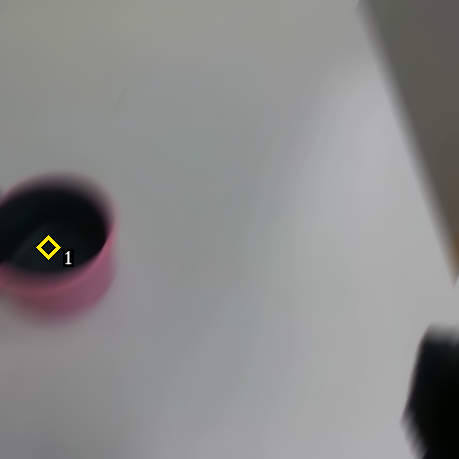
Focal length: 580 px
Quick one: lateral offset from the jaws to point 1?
80mm to the left.
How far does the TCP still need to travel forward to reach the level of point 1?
289mm.
